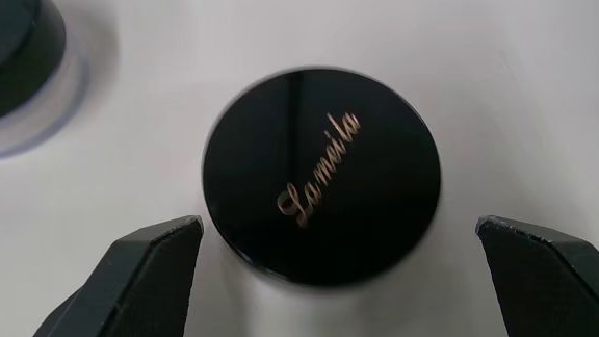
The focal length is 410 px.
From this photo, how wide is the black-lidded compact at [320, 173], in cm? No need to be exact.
Side to side, the width of the black-lidded compact at [320, 173] is about 5 cm.

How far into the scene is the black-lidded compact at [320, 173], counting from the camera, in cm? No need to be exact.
Measured from the camera, the black-lidded compact at [320, 173] is 9 cm away.

